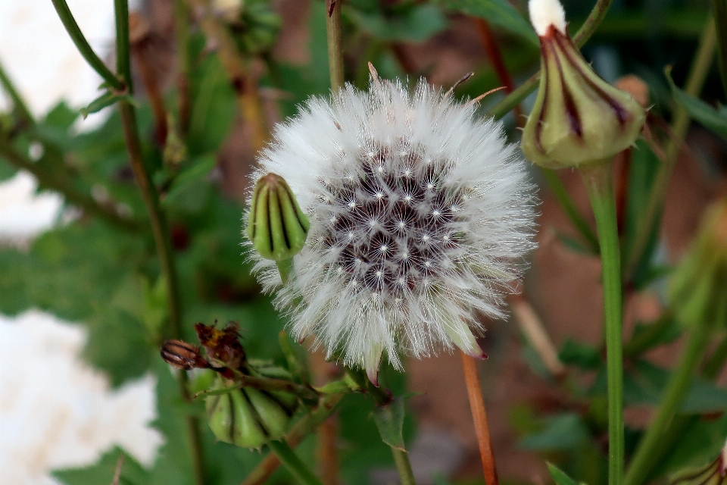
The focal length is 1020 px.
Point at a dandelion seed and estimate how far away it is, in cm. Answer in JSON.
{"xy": [400, 223], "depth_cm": 12.0}
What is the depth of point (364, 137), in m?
0.119
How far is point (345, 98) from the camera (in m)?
0.115
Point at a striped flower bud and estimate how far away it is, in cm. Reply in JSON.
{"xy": [276, 222], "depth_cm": 10.0}
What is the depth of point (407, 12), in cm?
17.6
